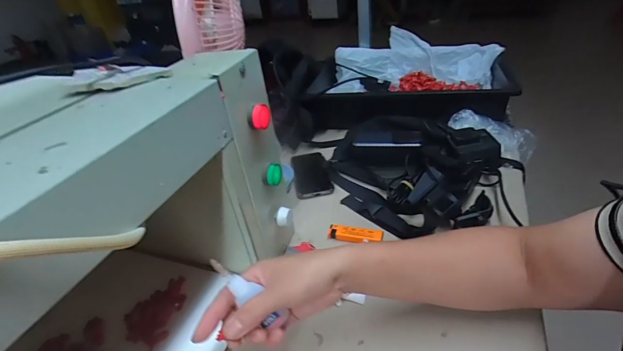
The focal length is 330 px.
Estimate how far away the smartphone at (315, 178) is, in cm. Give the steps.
Edge pixels: (307, 153), (315, 197)
Real size across the line of sight ~ 8.5 cm
Apparent size = sqrt((315 - 307)**2 + (197 - 153)**2) = 45 px
Distance = focal length * real size / apparent size = 330 * 8.5 / 45 = 62.3 cm
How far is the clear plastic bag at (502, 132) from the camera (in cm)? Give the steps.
Edge pixels: (449, 119), (534, 150)
Real size across the line of sight ~ 17.6 cm
Apparent size = sqrt((534 - 449)**2 + (150 - 119)**2) = 90 px
Distance = focal length * real size / apparent size = 330 * 17.6 / 90 = 64.5 cm
